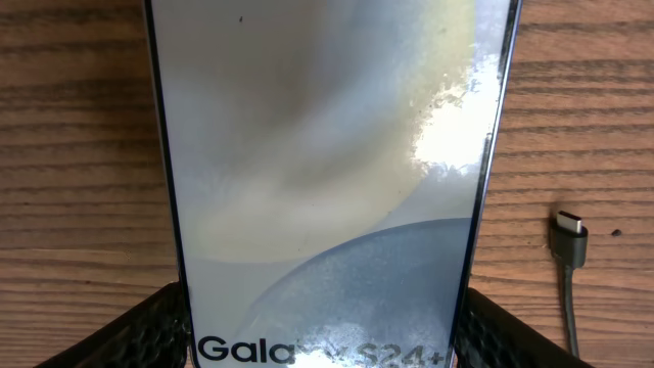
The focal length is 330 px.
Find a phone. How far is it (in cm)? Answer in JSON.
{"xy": [330, 97], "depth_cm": 6.7}
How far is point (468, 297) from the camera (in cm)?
8.5
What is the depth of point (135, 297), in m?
0.13
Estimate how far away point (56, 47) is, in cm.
8.4
